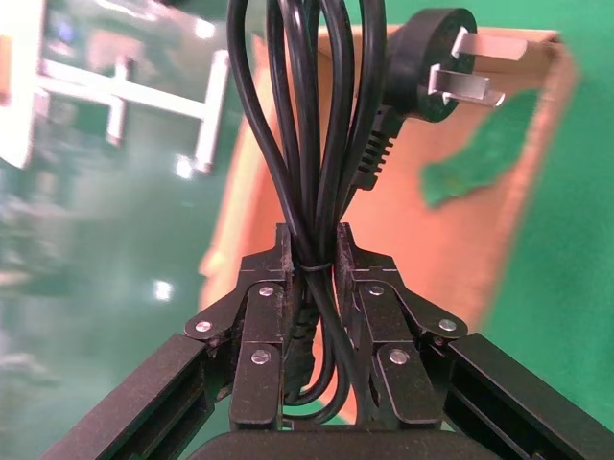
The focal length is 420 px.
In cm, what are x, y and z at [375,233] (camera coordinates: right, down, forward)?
(5.4, 0.3, 33.4)

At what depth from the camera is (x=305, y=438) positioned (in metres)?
0.071

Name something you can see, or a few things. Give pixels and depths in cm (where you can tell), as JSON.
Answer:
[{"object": "power cord", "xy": [313, 115]}, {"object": "box floor", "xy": [458, 219], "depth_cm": 29.1}]

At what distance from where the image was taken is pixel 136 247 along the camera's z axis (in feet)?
1.954

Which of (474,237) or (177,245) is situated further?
(177,245)

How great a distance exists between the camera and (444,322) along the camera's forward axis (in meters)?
0.112

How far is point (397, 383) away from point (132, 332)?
60.0 centimetres

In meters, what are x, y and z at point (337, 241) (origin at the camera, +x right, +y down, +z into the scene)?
(0.011, 0.004, 0.156)

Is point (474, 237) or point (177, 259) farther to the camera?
point (177, 259)

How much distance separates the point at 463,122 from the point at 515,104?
0.033 m

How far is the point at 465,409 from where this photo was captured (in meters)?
0.102

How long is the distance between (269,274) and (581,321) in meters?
0.204

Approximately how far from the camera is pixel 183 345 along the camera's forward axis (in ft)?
0.329

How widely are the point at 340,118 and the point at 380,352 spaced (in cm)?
7.4

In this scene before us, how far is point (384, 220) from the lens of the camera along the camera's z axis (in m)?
0.329

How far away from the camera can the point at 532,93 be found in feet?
0.858

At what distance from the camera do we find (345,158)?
0.473ft

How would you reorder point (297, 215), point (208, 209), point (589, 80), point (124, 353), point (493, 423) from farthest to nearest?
point (124, 353) → point (208, 209) → point (589, 80) → point (297, 215) → point (493, 423)
